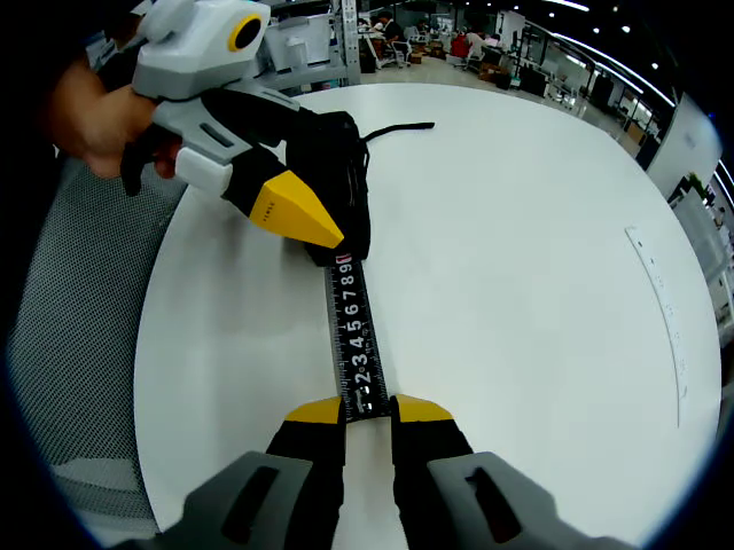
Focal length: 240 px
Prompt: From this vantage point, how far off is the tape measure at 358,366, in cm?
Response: 11.7 cm

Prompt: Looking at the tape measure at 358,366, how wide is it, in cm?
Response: 2.3 cm

